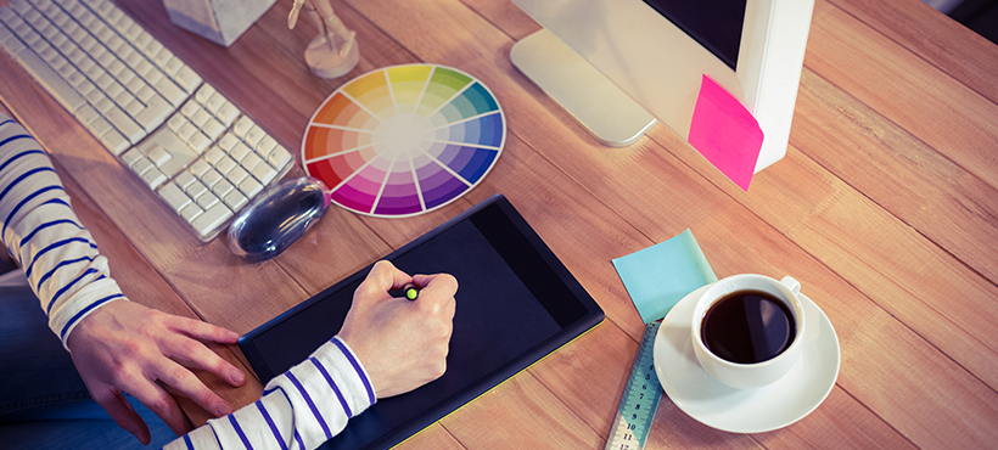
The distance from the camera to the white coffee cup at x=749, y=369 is 609 mm.
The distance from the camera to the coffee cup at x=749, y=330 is 633 mm.
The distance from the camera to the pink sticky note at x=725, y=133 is 688 mm.
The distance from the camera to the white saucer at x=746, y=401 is 655 mm.
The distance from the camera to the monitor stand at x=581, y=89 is 857 mm.
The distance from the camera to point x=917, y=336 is 689 mm.
